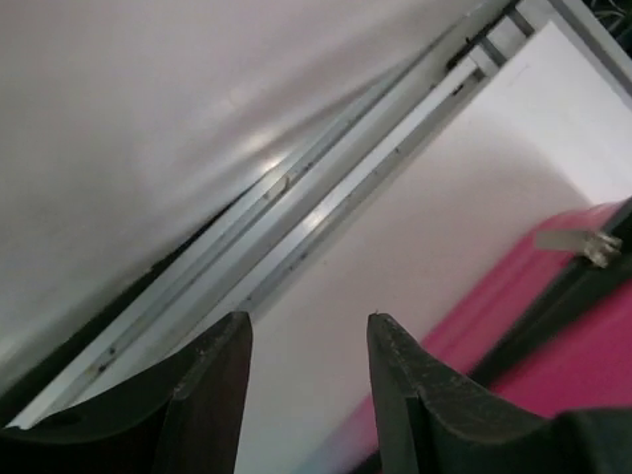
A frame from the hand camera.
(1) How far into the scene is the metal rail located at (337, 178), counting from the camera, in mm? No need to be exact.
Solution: 319 millimetres
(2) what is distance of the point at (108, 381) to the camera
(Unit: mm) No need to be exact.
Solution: 295 millimetres
